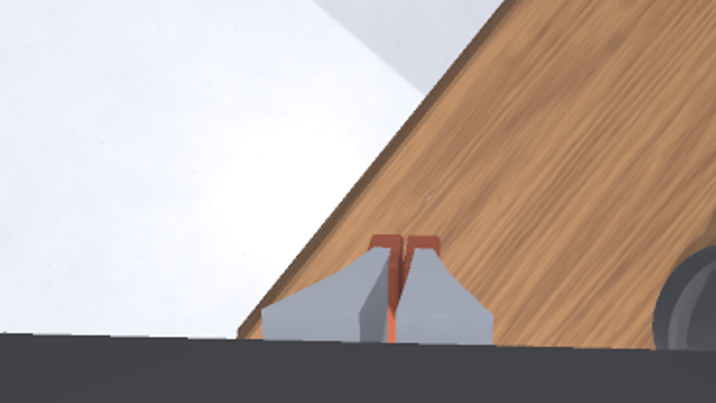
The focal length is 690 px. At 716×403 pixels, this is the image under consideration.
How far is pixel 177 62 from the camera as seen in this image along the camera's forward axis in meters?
0.946

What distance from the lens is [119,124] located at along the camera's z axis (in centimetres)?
95.6

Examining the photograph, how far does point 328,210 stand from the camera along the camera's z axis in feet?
3.330

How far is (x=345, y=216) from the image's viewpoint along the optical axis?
1.164 feet

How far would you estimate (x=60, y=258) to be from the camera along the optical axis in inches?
38.84

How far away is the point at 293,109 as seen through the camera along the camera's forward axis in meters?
0.977

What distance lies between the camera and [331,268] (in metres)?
0.359

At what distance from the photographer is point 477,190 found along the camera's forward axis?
35.9 centimetres

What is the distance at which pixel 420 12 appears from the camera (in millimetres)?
966
